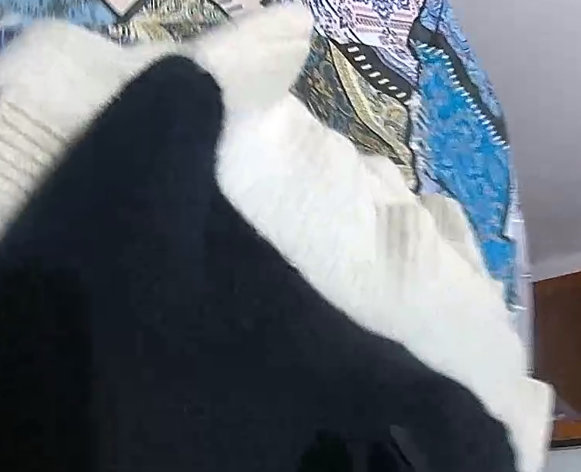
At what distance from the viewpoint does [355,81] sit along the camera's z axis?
374mm

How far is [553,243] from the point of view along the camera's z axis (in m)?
2.128

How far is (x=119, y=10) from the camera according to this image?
0.270 m

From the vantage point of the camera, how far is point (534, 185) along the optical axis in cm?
184.9

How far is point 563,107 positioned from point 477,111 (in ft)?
4.061

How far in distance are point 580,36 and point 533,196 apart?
827mm

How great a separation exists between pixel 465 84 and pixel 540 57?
109.4 centimetres

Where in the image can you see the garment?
[140,291]

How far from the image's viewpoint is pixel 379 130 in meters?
0.358

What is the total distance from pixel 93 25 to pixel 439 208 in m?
0.235

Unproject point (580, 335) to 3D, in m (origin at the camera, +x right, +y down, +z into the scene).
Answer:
(1.374, 0.396, 1.897)

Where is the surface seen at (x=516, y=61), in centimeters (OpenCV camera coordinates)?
(76.3, -59.9, 139.5)

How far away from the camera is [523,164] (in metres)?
1.765

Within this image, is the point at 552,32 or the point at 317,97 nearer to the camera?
the point at 317,97

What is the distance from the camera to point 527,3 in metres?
1.209

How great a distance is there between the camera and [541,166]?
1748 mm
